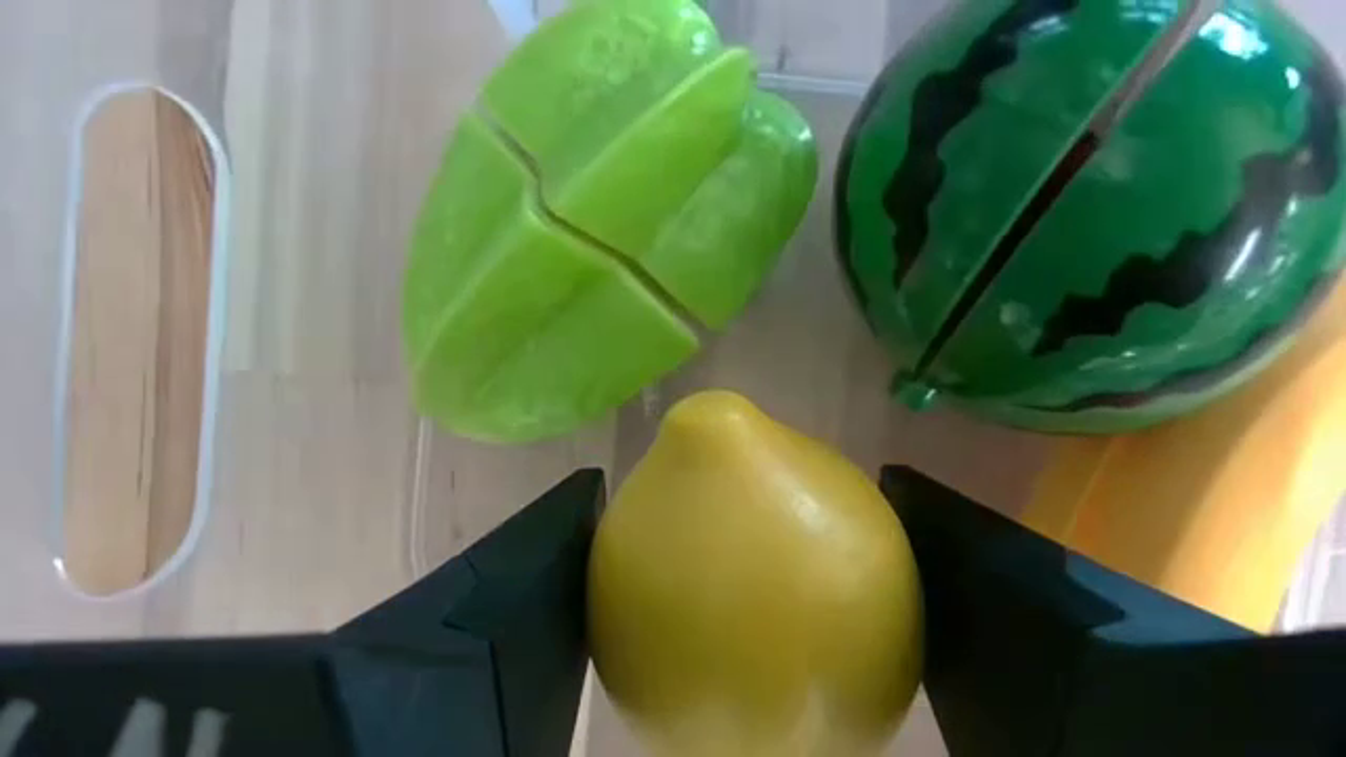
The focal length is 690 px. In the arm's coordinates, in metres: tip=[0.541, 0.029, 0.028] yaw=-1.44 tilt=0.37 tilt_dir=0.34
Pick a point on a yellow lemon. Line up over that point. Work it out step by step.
Yellow lemon: pixel (756, 556)
Going straight down, the gripper lands at: (746, 497)
Offset right in the picture ≈ 0.001 m
Offset up in the picture ≈ 0.000 m
Picture right, in the arm's axes = (cos(yaw), sin(yaw)) = (cos(-1.44), sin(-1.44)) = (0.130, -0.991)
Picture up, in the arm's axes = (-sin(yaw), cos(yaw)) = (0.991, 0.130)
Move = offset right × picture right + offset up × picture up = 0.001 × (0.130, -0.991) + 0.000 × (0.991, 0.130) = (0.000, -0.001) m
Goal = tip + move = (0.541, 0.029) + (0.000, -0.001) = (0.541, 0.028) m
Length of the move = √(0.000² + (-0.001)²) = 0.001 m
Lined up to begin with (within 0.02 m)? 0.001 < 0.02, so yes
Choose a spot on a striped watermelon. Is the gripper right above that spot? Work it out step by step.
Striped watermelon: pixel (1094, 211)
Going straight down, the gripper lands at: (746, 497)
Offset right in the picture ≈ 0.040 m
Offset up in the picture ≈ 0.038 m
Picture right, in the arm's axes = (cos(yaw), sin(yaw)) = (cos(-1.44), sin(-1.44)) = (0.130, -0.991)
Picture up, in the arm's axes = (-sin(yaw), cos(yaw)) = (0.991, 0.130)
Move = offset right × picture right + offset up × picture up = 0.040 × (0.130, -0.991) + 0.038 × (0.991, 0.130) = (0.043, -0.035) m
Goal = tip + move = (0.541, 0.029) + (0.043, -0.035) = (0.584, -0.006) m
Length of the move = √(0.043² + (-0.035)²) = 0.055 m
Lined up (within 0.02 m)? 0.055 ≥ 0.02, so no
